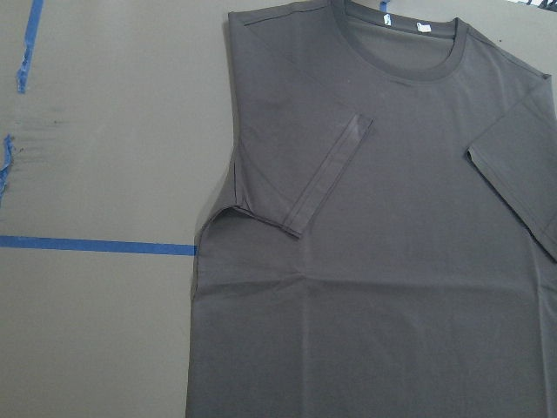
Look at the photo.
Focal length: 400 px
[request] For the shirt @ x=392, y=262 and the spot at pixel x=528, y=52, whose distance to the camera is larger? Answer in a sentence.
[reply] Measured from the camera, the farther of the shirt @ x=392, y=262 and the spot at pixel x=528, y=52 is the spot at pixel x=528, y=52.
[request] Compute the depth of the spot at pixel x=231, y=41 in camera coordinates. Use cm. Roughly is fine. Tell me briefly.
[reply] The spot at pixel x=231, y=41 sits 46 centimetres from the camera.
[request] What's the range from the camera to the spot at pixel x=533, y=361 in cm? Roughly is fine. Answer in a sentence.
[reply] The spot at pixel x=533, y=361 has a depth from the camera of 44 centimetres.
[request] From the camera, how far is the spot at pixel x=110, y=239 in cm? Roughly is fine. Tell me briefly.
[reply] The depth of the spot at pixel x=110, y=239 is 37 centimetres.
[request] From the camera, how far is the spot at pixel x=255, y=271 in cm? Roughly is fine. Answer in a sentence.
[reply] The camera sees the spot at pixel x=255, y=271 at a depth of 39 centimetres.
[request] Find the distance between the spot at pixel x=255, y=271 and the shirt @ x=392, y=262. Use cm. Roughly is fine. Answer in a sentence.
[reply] A string stretched from the spot at pixel x=255, y=271 to the shirt @ x=392, y=262 would measure 15 centimetres.
